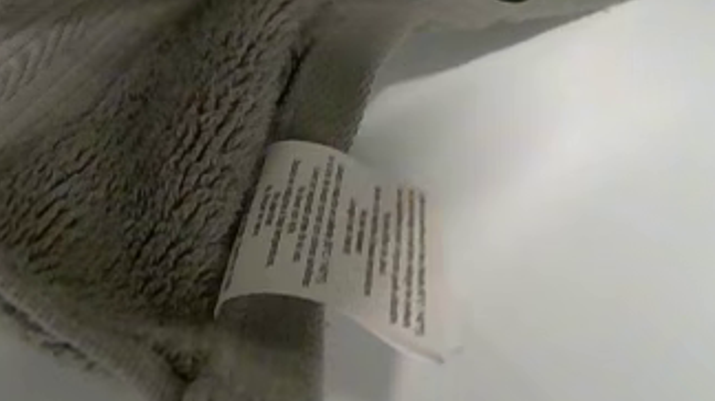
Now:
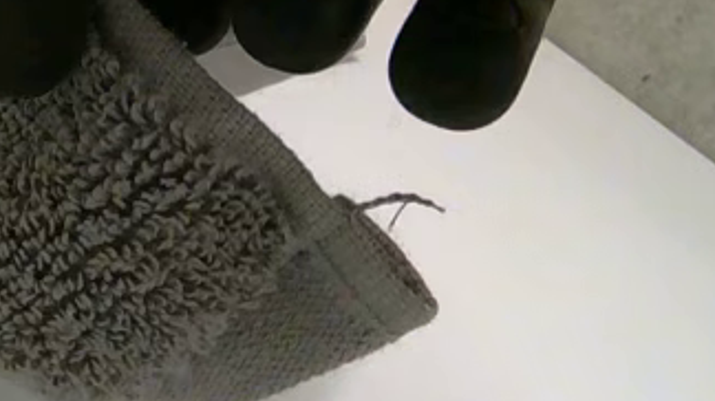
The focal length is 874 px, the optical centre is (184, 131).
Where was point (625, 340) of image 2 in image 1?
out of view
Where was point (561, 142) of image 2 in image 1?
out of view
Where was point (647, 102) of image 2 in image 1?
out of view
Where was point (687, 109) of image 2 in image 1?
out of view
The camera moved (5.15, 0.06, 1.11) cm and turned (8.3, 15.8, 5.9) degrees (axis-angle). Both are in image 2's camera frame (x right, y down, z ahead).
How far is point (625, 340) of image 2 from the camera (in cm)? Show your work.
In image 1: out of view, so can't triangulate
Estimated depth ≈ 40.3 cm
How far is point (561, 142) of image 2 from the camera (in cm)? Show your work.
In image 1: out of view, so can't triangulate
Estimated depth ≈ 51.9 cm
